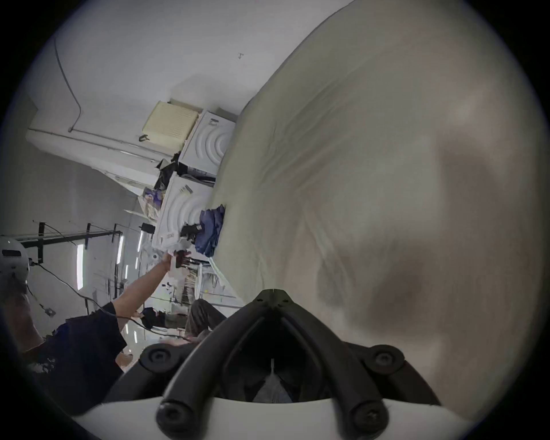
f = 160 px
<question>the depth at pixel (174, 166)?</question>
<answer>Approximately 108.5 cm</answer>
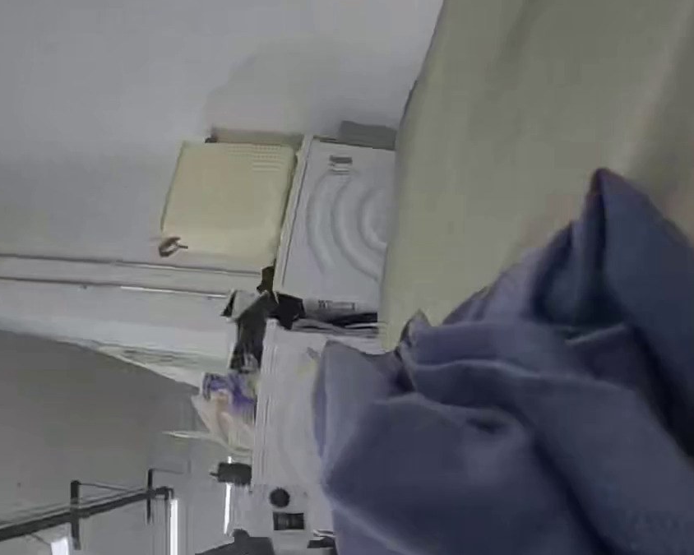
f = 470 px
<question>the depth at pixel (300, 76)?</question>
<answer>Approximately 148.6 cm</answer>
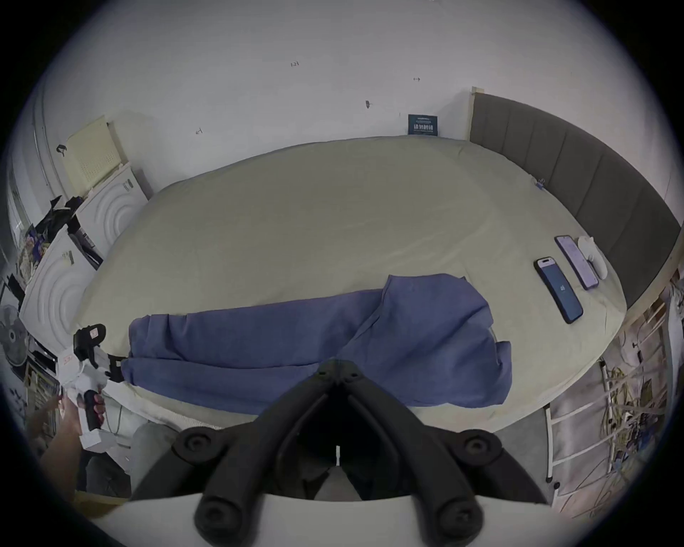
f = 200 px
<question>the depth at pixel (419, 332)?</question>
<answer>Approximately 20.3 cm</answer>
